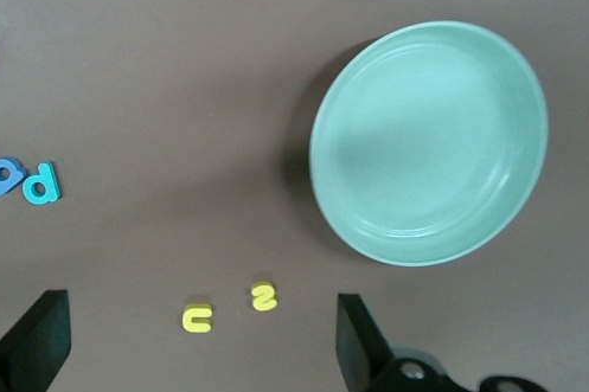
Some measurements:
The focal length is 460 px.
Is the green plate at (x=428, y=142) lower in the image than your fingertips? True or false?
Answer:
false
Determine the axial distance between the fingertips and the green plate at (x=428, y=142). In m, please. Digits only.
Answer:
0.221
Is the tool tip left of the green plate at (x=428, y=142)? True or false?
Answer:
true
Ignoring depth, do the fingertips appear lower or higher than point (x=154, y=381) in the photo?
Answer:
higher
